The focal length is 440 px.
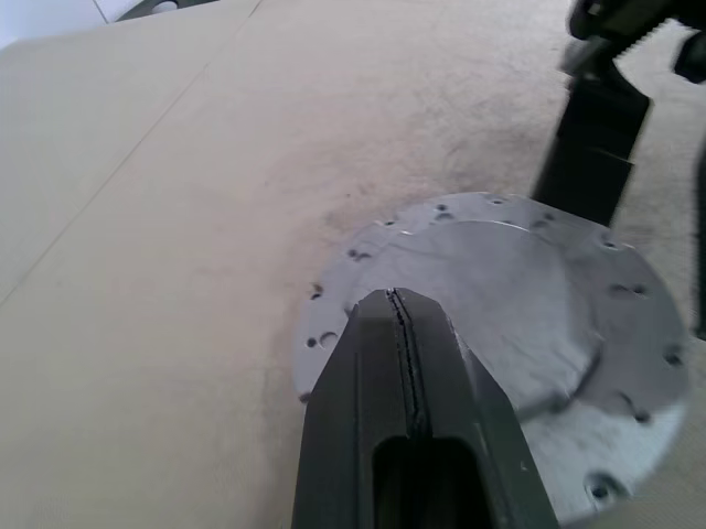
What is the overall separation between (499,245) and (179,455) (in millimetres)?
119

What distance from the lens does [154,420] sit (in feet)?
0.470

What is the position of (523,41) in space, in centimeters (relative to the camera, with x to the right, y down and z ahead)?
(10.8, -14.2, 27.2)

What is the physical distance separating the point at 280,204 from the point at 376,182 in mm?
47

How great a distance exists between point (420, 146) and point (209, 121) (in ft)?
0.459

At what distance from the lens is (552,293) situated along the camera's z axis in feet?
0.391

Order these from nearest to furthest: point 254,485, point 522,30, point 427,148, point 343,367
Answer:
1. point 343,367
2. point 254,485
3. point 427,148
4. point 522,30

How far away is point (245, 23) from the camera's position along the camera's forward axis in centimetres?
39.8

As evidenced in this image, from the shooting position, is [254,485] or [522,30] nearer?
[254,485]

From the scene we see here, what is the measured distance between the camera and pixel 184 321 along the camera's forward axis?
170 millimetres

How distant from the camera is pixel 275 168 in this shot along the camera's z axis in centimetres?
22.8

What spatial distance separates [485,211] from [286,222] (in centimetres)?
9.2

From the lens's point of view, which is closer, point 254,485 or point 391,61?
point 254,485

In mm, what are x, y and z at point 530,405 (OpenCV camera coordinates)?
(41, 32, 99)

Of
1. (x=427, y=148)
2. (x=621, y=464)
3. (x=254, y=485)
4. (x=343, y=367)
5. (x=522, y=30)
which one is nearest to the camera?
(x=343, y=367)

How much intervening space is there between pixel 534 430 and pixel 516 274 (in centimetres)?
4.6

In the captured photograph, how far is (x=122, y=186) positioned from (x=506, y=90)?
0.724 ft

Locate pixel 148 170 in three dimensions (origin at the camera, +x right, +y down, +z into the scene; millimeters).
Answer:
(-118, -55, 249)

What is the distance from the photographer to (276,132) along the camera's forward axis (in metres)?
0.251

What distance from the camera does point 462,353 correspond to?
0.071m

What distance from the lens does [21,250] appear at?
220 millimetres

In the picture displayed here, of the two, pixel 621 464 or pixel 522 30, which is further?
pixel 522 30

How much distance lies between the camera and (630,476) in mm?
87
